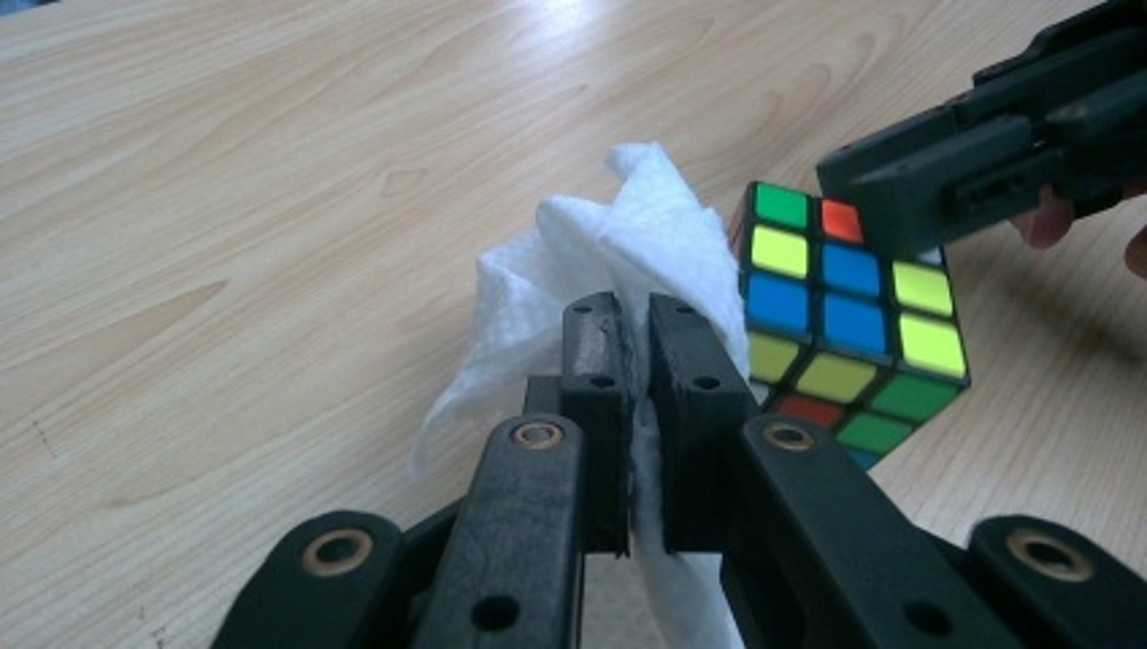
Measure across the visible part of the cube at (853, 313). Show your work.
True span ~ 7.3 cm
Edges: (842, 203), (869, 466)
Span in the image = sqrt((869 - 842)**2 + (466 - 203)**2) = 264 px
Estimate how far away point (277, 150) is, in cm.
23.3
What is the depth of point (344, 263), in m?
0.207
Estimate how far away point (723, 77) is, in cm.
29.1
